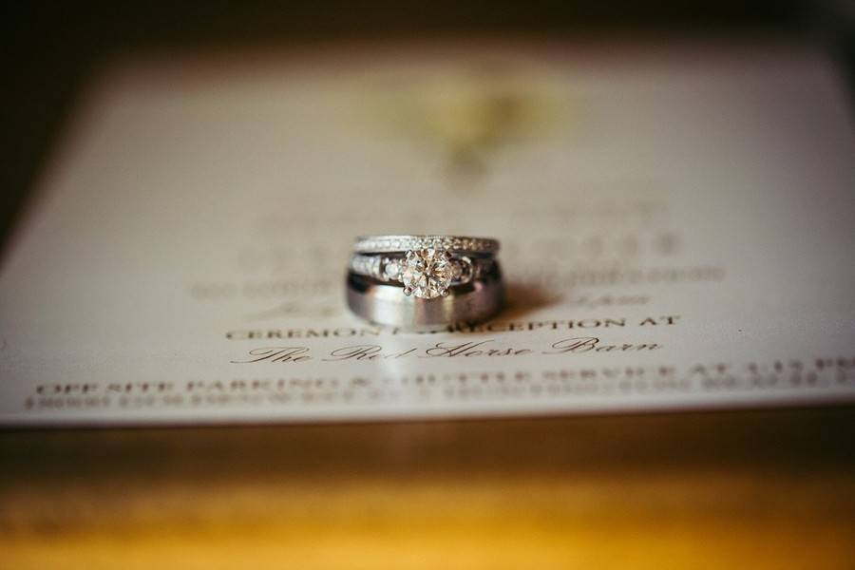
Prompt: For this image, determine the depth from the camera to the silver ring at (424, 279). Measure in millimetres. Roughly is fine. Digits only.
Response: 139

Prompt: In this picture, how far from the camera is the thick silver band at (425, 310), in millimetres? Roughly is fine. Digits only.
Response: 140

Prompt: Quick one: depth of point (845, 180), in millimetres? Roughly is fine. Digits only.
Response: 173

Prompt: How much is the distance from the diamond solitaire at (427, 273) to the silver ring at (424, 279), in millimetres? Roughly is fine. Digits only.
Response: 1

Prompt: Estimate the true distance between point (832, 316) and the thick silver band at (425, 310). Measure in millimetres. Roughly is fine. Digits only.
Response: 57

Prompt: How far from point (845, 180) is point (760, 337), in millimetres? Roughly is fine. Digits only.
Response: 51

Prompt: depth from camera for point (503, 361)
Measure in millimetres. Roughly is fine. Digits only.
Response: 133

